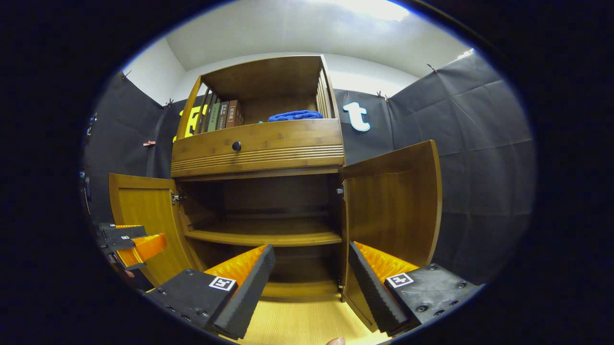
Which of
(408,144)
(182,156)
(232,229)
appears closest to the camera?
(182,156)

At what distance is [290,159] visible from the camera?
0.388 metres

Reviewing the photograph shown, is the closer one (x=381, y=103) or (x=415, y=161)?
(x=415, y=161)

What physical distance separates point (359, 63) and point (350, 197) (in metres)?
1.718

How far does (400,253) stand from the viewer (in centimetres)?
17.1

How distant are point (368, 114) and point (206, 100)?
1.155 m

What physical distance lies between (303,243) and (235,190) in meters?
0.502

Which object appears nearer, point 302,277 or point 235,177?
point 235,177

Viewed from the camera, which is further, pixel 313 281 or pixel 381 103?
pixel 381 103

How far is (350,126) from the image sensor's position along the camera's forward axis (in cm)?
105.4

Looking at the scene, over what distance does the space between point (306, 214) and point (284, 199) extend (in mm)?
144

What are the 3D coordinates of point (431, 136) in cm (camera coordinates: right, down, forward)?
(80.4, -29.2, 73.0)

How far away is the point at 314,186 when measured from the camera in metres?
0.764

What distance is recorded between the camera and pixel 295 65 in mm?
519

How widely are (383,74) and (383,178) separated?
68.94 inches

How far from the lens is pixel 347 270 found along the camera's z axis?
37.0cm

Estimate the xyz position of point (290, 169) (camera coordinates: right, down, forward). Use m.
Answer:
(-0.044, -0.020, 0.395)

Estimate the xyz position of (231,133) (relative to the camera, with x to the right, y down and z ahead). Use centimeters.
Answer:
(-22.0, -13.8, 38.8)

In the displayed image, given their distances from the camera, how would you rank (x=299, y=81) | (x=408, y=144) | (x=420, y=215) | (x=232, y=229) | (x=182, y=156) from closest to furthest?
(x=420, y=215) → (x=182, y=156) → (x=232, y=229) → (x=299, y=81) → (x=408, y=144)

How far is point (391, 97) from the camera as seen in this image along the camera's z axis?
1.078 meters

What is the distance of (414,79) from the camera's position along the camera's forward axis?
1237mm

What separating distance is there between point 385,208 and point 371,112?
46.11 inches

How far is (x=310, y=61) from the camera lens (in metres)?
0.495
